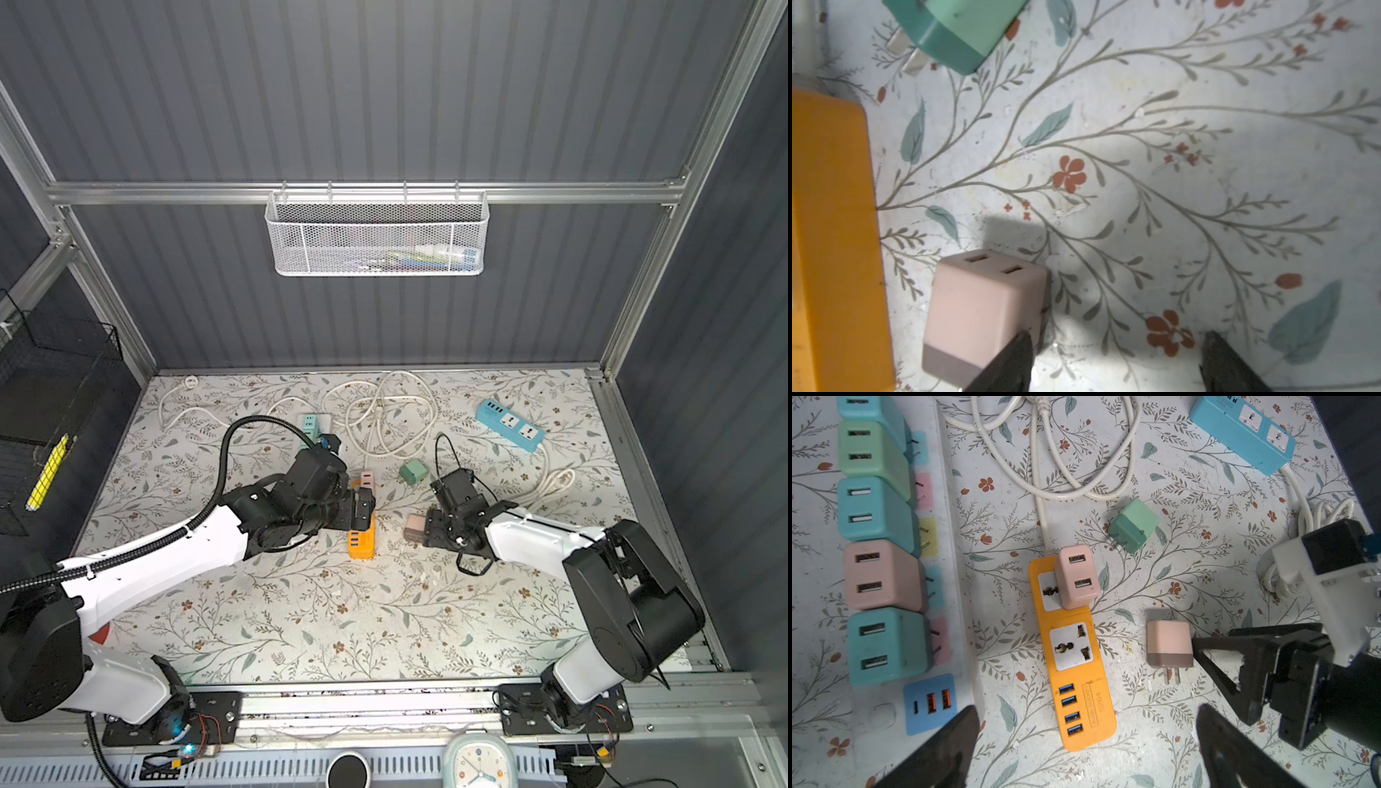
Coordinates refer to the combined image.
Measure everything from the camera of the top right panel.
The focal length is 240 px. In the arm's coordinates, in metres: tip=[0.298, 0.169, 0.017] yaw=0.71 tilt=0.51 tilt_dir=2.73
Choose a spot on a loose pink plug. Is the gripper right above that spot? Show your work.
Loose pink plug: pixel (985, 307)
Spot straight below the gripper: (1125, 333)
Offset right in the picture ≈ -0.049 m
Offset up in the picture ≈ 0.015 m
Picture right, in the arm's axes = (cos(yaw), sin(yaw)) = (cos(0.71), sin(0.71)) = (0.758, 0.652)
Picture up, in the arm's axes = (-sin(yaw), cos(yaw)) = (-0.652, 0.758)
Move = offset right × picture right + offset up × picture up = -0.049 × (0.758, 0.652) + 0.015 × (-0.652, 0.758) = (-0.047, -0.021) m
Goal = tip + move = (0.298, 0.169) + (-0.047, -0.021) = (0.251, 0.148) m
Distance to move = √((-0.047)² + (-0.021)²) = 0.051 m
Lined up (within 0.02 m)? 0.051 ≥ 0.02, so no
